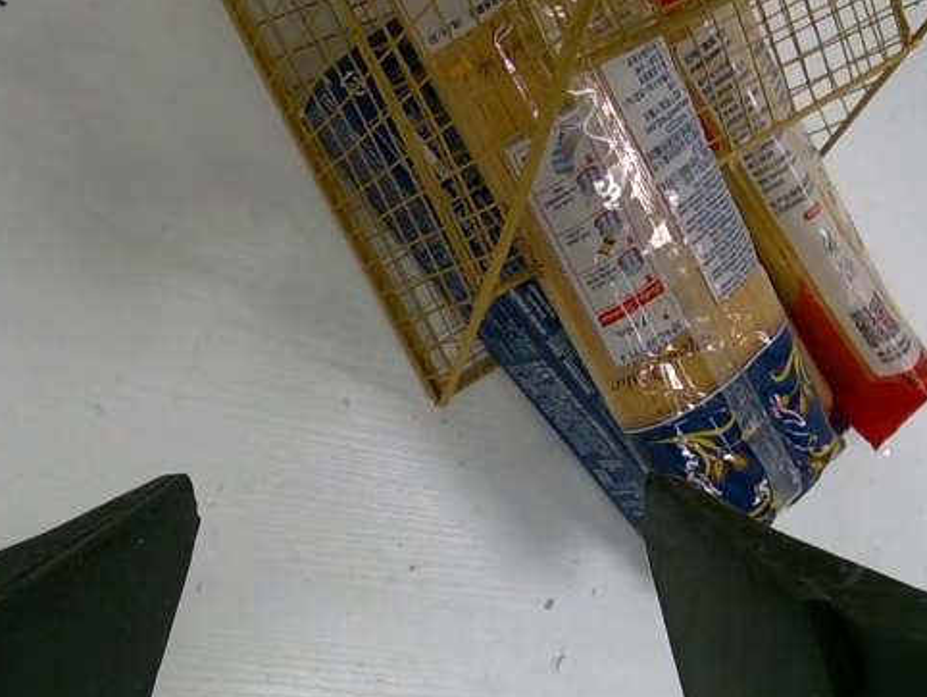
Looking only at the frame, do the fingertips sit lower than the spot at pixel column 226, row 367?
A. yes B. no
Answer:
A. yes
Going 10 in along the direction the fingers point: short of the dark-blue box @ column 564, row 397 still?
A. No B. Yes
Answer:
A. No
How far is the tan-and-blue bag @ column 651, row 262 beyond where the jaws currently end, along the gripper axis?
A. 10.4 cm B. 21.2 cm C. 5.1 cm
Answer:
A. 10.4 cm
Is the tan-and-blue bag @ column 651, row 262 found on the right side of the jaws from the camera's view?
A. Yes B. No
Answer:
A. Yes
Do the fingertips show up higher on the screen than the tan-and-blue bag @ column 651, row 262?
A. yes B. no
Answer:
B. no
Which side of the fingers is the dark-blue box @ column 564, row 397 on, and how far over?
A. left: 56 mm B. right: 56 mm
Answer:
B. right: 56 mm
